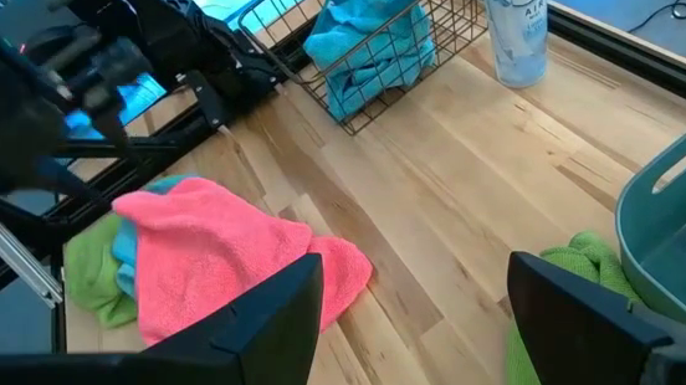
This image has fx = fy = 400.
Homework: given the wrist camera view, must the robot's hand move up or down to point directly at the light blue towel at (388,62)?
To point right at the light blue towel at (388,62), the image-frame shift for the gripper is up.
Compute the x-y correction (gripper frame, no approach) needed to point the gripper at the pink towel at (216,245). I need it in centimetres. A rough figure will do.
The alignment correction needed for the pink towel at (216,245) in the gripper frame is 20 centimeters left and 15 centimeters down.
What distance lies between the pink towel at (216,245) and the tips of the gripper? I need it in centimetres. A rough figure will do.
Measured from the fingertips, the pink towel at (216,245) is 40 centimeters away.
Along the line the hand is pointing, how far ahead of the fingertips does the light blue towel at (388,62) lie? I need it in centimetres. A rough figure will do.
The remaining forward travel before the fingers are even with the light blue towel at (388,62) is 42 centimeters.
